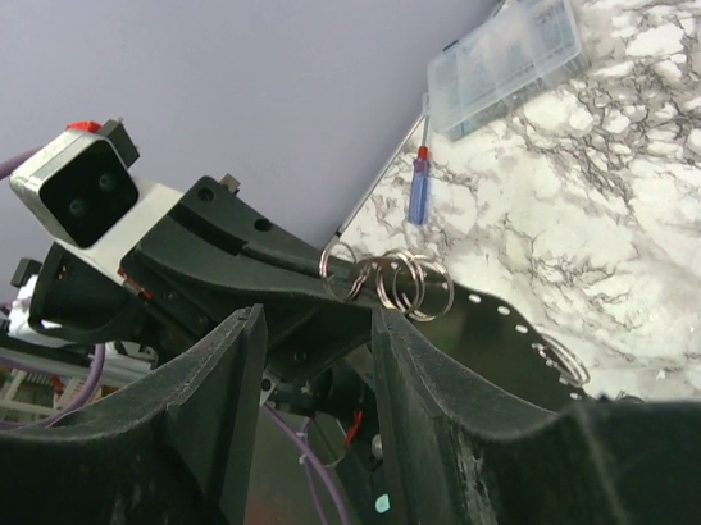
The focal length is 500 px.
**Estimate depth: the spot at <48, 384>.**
256.4 centimetres

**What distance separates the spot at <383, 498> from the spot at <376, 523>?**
2.7 centimetres

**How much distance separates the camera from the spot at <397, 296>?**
17.6 centimetres

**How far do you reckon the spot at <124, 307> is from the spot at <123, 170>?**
9.3 centimetres

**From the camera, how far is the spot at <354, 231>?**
79.2 centimetres

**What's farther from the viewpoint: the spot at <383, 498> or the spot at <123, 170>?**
The spot at <383, 498>

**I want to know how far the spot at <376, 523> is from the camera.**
56.2 centimetres

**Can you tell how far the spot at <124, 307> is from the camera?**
29.0 centimetres

